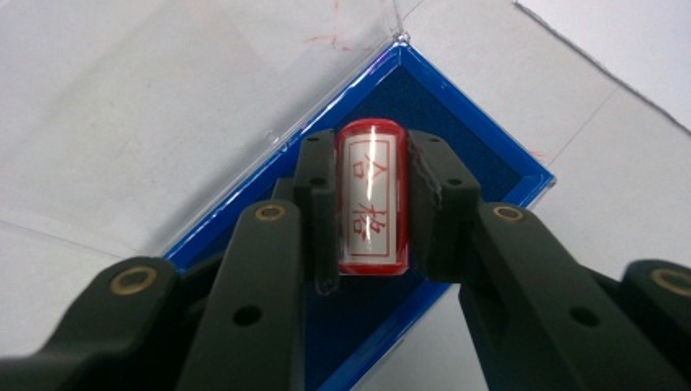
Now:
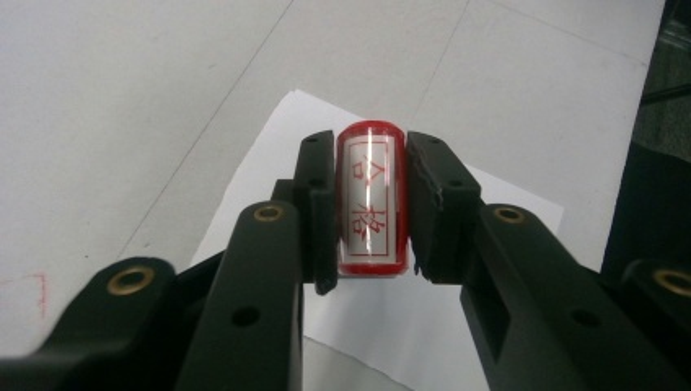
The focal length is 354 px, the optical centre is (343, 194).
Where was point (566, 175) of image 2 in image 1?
out of view
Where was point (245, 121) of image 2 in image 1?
out of view
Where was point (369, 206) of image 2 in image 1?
moved
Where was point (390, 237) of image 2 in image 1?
moved
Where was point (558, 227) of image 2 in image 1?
out of view
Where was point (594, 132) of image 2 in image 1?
out of view
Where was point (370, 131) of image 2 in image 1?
moved
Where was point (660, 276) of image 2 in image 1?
on the gripper
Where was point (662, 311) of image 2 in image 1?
on the gripper
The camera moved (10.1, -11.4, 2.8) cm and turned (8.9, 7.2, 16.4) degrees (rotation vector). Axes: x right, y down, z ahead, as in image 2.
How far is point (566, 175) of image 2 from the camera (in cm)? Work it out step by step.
Match in image 1: out of view, so can't triangulate
Depth by eye ≈ 17.6 cm
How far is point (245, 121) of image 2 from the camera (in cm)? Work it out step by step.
Match in image 1: out of view, so can't triangulate
Depth by eye ≈ 17.6 cm
